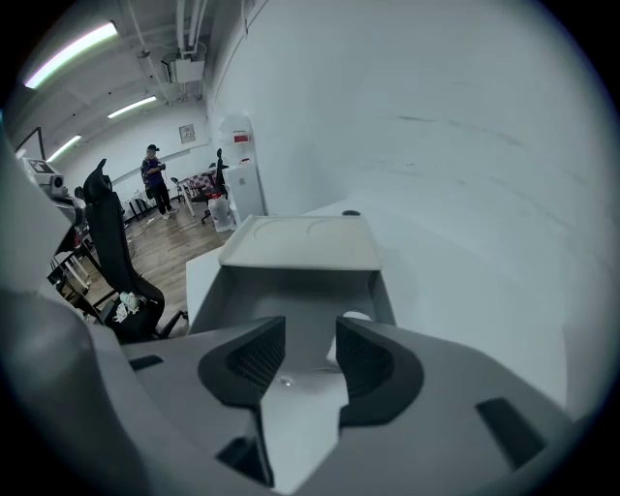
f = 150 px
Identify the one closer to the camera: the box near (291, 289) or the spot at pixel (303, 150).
The nearer one is the box near (291, 289).
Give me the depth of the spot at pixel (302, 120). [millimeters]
Around 563 mm.
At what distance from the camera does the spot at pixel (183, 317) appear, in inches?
31.4 in or so.
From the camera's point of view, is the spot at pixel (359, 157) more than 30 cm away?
yes
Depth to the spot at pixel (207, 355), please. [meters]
Roughly 0.044 m.
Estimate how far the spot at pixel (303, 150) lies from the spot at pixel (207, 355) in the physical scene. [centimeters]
approx 79.8 cm
